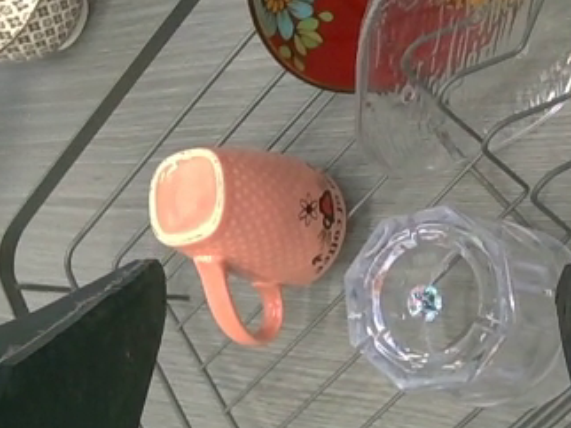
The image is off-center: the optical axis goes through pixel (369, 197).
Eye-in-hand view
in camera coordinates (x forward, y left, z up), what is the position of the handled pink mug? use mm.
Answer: 312, 52, -8
